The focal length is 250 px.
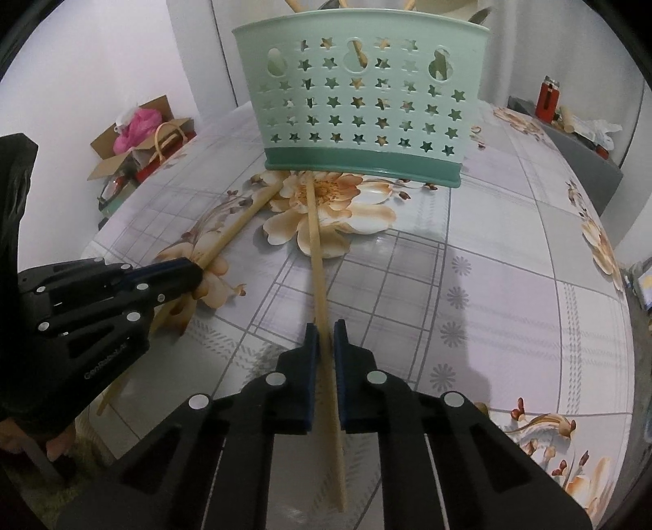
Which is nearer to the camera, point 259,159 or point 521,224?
point 521,224

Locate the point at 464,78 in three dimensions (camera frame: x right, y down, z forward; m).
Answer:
(0.097, -0.132, 0.114)

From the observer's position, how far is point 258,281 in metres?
0.156

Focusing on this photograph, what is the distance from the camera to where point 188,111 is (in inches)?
35.11

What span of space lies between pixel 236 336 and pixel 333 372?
5.9cm

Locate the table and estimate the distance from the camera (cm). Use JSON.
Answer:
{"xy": [509, 285], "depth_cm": 13.4}

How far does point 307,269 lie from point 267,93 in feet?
0.483

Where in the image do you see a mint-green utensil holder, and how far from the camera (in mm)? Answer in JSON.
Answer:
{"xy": [363, 102], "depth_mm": 157}

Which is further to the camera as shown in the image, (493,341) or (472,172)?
(472,172)

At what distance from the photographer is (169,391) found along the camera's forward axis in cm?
11.7

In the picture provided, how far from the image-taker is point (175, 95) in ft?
2.671

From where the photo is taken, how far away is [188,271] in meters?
0.145

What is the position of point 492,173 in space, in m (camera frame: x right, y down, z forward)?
(0.177, -0.100, 0.204)

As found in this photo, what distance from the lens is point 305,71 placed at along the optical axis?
0.468 ft

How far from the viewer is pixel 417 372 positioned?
115 millimetres

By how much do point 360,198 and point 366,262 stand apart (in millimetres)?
63

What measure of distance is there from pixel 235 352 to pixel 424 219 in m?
0.157

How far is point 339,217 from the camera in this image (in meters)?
0.181

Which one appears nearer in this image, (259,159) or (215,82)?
(259,159)
